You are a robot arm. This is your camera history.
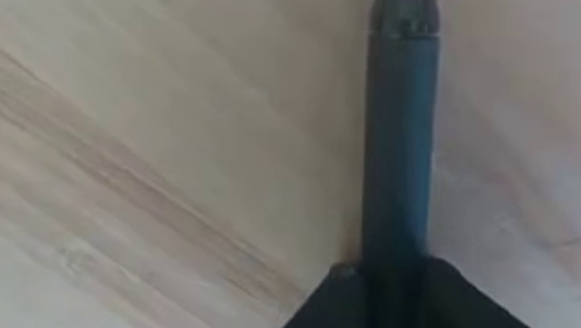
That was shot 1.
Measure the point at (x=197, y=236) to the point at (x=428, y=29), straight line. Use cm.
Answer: 4.2 cm
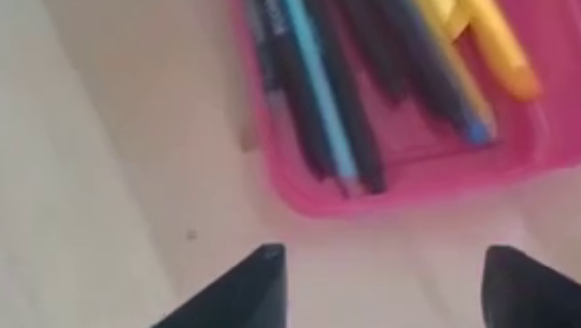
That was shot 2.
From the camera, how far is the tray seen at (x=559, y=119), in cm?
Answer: 29.8 cm
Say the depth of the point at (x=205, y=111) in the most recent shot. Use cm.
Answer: 28.4 cm
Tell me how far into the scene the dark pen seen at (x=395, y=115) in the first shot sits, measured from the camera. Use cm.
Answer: 8.2 cm
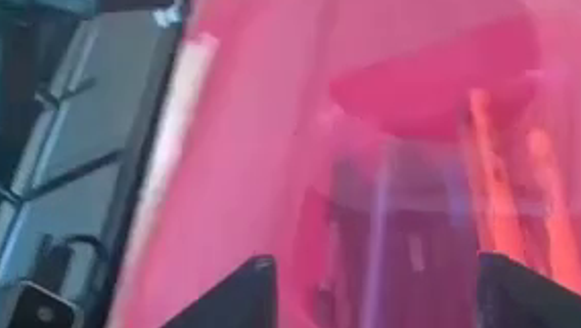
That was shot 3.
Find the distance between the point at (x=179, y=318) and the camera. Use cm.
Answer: 7.8 cm
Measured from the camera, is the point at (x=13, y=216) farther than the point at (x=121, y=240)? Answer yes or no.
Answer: yes
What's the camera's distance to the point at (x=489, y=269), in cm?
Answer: 10.3 cm
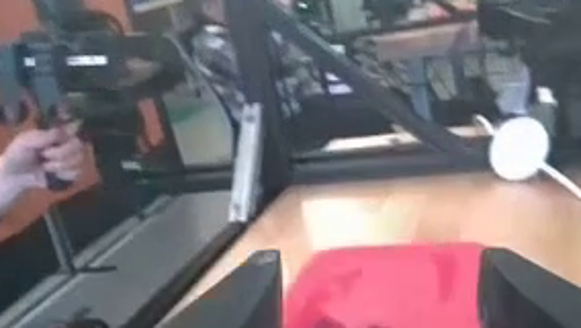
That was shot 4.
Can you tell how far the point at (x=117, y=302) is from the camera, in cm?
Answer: 61.0 cm
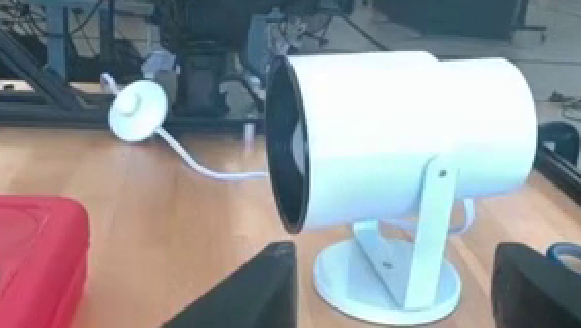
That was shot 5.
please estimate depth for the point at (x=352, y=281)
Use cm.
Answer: 46.3 cm
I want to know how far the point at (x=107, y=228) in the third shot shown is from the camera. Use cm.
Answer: 45.2 cm
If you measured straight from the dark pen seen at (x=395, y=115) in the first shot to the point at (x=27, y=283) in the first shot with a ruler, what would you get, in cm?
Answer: 6.0 cm
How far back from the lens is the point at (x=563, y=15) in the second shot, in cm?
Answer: 30.2 cm
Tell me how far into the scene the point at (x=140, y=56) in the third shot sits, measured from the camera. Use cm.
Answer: 60.3 cm
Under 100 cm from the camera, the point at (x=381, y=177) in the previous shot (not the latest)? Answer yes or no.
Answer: yes
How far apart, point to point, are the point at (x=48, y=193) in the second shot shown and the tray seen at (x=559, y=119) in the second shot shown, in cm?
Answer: 22.4 cm
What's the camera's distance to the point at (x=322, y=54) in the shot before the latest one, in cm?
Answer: 82.4 cm
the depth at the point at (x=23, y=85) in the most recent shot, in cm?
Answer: 81.9 cm
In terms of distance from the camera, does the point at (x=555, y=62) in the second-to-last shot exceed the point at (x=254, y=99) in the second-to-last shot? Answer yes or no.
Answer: no
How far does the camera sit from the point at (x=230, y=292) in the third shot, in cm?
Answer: 8.5 cm
